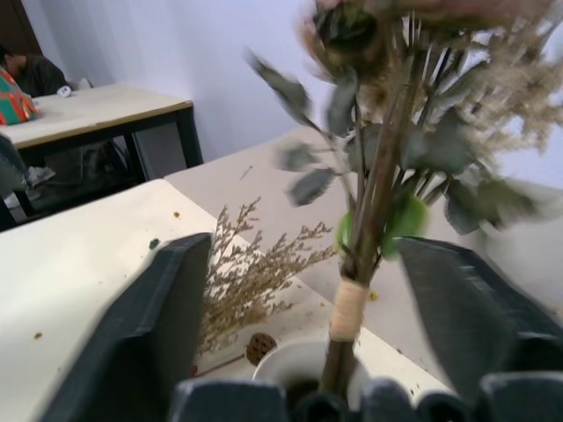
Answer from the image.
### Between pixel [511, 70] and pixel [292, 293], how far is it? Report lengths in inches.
about 12.0 inches

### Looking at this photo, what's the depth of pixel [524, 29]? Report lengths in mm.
about 117 millimetres

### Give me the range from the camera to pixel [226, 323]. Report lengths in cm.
about 30.8 centimetres

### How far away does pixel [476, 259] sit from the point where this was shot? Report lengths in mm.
about 79 millimetres

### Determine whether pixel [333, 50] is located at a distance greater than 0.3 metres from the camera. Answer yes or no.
no

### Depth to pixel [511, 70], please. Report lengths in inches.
about 4.9 inches

